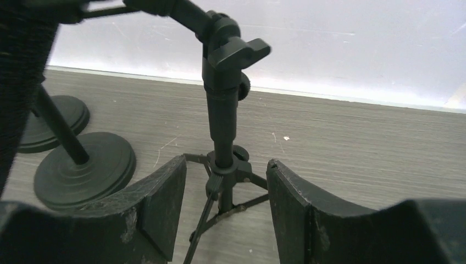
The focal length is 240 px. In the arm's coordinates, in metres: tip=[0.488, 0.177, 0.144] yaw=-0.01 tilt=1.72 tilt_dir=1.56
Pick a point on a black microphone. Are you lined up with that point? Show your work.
Black microphone: at (26, 33)
Going straight down, the gripper lands at: (226, 247)
Offset right in the image: about -0.071 m
Offset up in the image: about -0.011 m (measured in the arm's xy plane; from this camera angle, the point appears above the landing spot)
Image right, in the arm's axes = (cos(yaw), sin(yaw)) = (cos(-0.01), sin(-0.01)) = (1.000, -0.010)
Image up, in the arm's axes = (-sin(yaw), cos(yaw)) = (0.010, 1.000)
Move = offset right * image right + offset up * image up = -0.071 * (1.000, -0.010) + (-0.011) * (0.010, 1.000) = (-0.071, -0.010) m
Target = tip + move = (0.488, 0.177) + (-0.071, -0.010) = (0.417, 0.167) m
Length of the move = sqrt((-0.071)^2 + (-0.010)^2) = 0.072 m
Lined up (within 0.02 m)? 0.072 >= 0.02, so no
